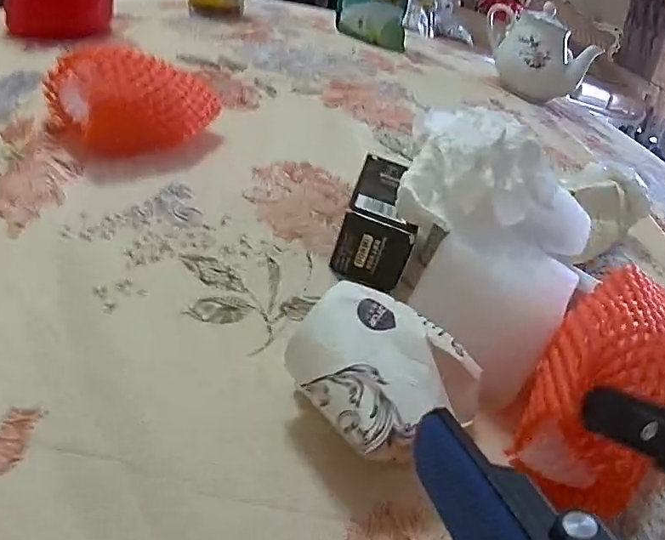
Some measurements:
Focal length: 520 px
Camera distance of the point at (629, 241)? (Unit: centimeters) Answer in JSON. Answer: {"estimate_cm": 47.0}
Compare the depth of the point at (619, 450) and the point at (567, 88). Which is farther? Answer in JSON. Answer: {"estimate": "point at (567, 88)"}
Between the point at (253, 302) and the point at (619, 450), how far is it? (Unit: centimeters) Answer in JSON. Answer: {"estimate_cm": 18.0}
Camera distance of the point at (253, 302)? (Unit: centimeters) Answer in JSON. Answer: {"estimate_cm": 25.1}
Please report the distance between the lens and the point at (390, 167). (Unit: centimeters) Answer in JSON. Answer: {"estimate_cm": 32.6}
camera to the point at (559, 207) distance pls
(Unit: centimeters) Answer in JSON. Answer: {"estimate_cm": 27.3}
